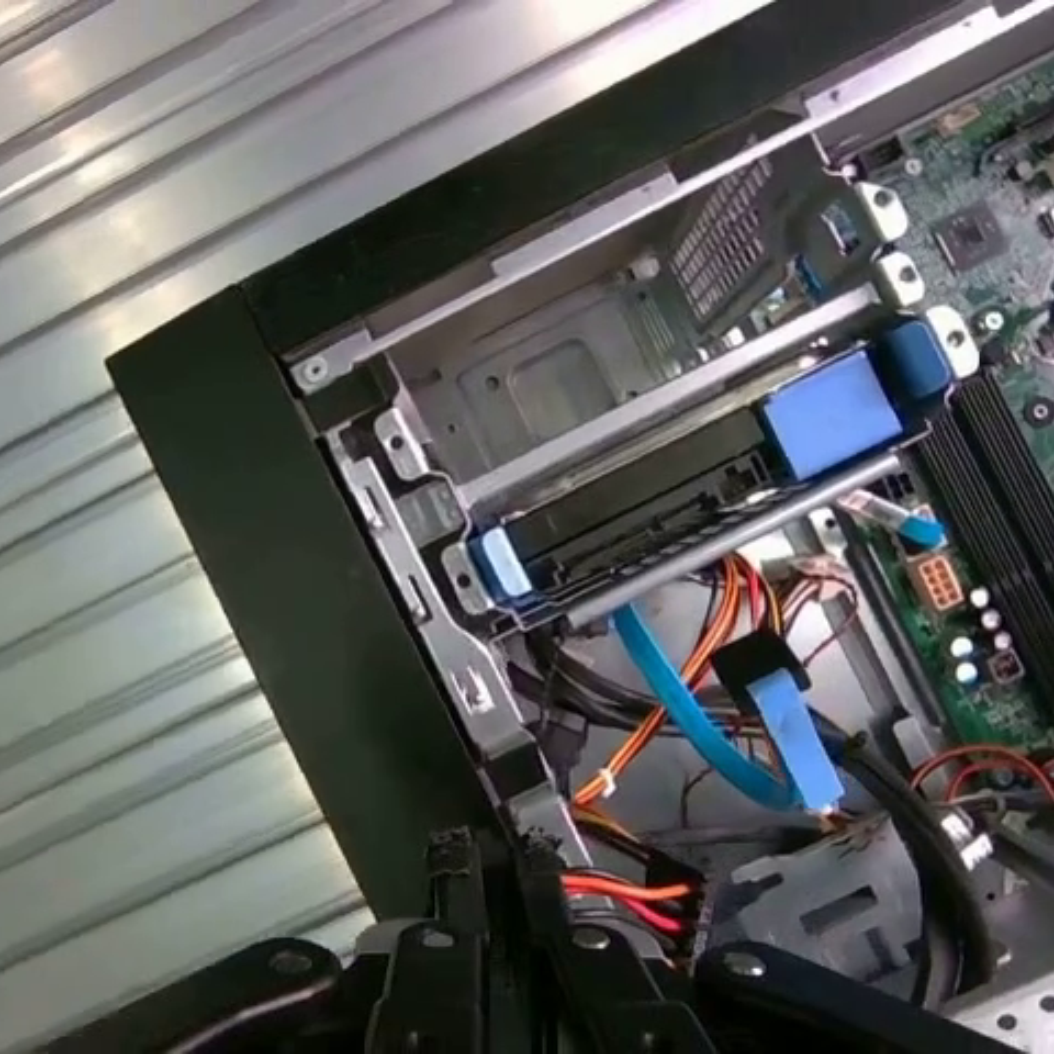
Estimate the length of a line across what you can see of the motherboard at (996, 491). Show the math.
Real size: about 25.6 cm
Endpoints: (996, 86), (996, 741)
Size in the image = 741 - 86 = 655 px
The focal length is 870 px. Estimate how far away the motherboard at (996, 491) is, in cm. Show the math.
Distance from the camera = focal length * real size / size in the image = 870 * 25.6 / 655 = 34.0 cm
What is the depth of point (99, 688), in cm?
38.6
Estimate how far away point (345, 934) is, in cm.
37.1
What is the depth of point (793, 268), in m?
0.247
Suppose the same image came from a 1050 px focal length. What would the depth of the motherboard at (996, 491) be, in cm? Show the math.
Distance from the camera = focal length * real size / size in the image = 1050 * 25.6 / 655 = 41.0 cm
